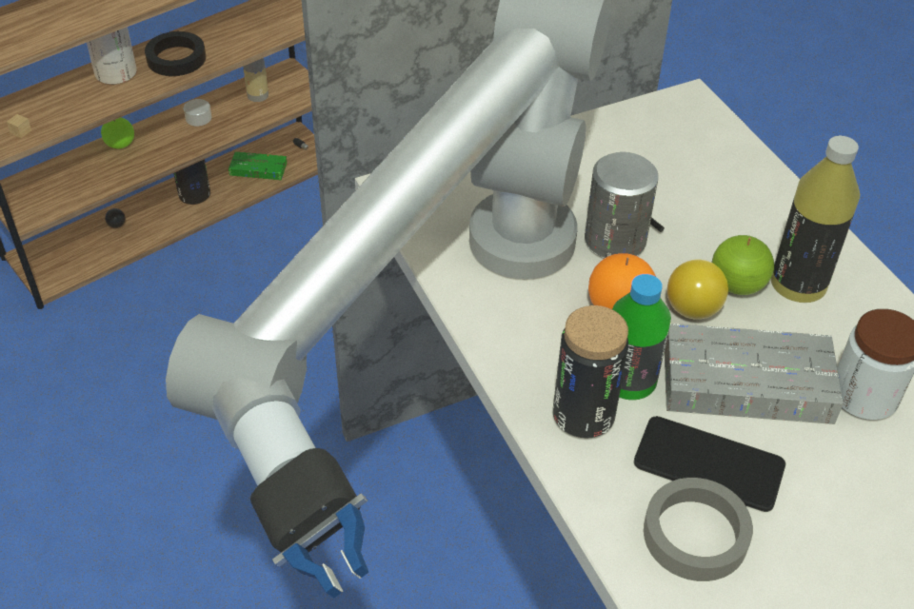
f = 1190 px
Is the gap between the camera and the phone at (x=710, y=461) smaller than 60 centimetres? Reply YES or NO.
NO
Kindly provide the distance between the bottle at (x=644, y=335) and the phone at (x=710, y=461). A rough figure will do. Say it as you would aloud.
Fourteen centimetres
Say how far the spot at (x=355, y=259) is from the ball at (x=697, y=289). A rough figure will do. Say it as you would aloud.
Thirty-eight centimetres
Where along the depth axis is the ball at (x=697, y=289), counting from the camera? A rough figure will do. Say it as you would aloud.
One hundred twenty-nine centimetres
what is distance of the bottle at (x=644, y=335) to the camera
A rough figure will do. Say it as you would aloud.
One hundred eighteen centimetres
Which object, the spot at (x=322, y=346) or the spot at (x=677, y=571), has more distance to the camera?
The spot at (x=322, y=346)
